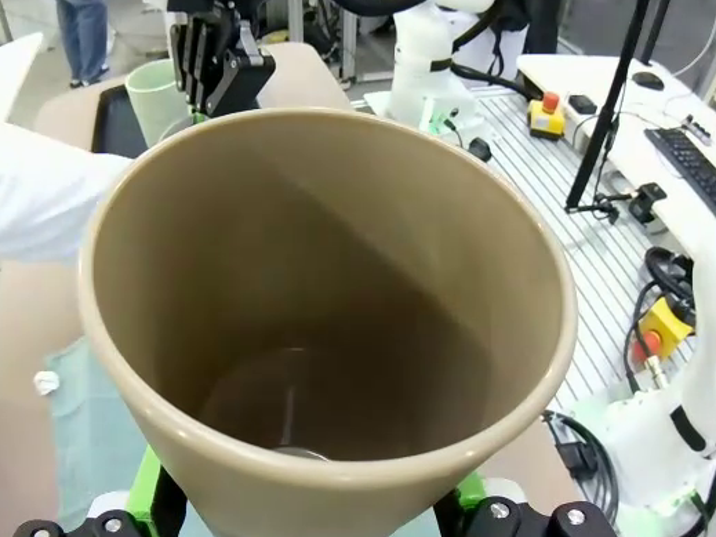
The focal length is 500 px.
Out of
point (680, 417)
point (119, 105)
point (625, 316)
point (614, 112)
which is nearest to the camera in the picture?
point (680, 417)

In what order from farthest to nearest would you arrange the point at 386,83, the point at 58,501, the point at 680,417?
the point at 386,83, the point at 680,417, the point at 58,501

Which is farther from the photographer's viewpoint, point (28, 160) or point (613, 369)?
point (613, 369)

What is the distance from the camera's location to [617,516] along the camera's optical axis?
20.70 inches

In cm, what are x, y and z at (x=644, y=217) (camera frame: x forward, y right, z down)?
(90.6, 58.5, -11.2)

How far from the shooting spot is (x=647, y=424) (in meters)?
0.504

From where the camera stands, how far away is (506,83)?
46.71 inches

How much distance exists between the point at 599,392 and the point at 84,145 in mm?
926

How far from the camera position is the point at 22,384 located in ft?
1.561

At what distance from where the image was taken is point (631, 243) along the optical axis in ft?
2.871

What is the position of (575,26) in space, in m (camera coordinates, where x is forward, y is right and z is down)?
(3.689, 1.873, -2.093)

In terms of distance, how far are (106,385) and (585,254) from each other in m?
0.791

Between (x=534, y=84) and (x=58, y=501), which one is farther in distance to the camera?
(x=534, y=84)

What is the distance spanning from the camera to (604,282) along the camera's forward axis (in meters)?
0.809

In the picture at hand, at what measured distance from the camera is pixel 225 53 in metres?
0.293

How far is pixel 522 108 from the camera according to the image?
1160mm

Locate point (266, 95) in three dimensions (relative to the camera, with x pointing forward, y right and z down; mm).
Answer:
(866, -163, -316)

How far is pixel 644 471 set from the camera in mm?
509

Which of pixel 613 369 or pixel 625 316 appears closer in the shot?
pixel 613 369

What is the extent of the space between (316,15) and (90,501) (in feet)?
8.471

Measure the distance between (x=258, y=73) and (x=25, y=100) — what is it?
3264mm

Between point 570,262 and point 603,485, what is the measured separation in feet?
1.352

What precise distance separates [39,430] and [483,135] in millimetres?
967
